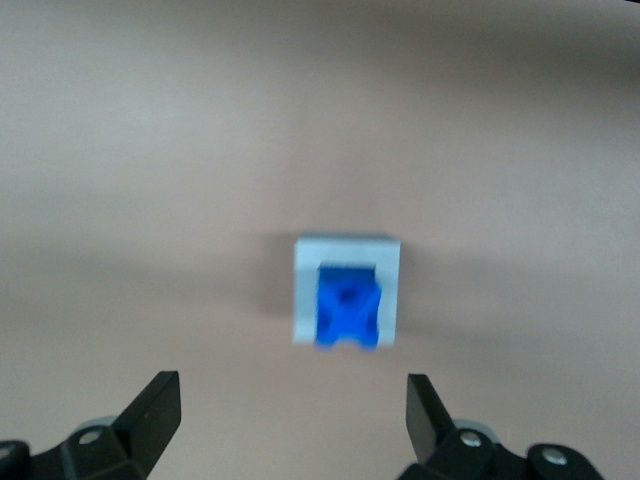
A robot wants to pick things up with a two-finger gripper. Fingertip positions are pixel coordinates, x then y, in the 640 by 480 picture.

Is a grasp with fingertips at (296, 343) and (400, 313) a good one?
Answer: Yes

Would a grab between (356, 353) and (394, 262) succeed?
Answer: Yes

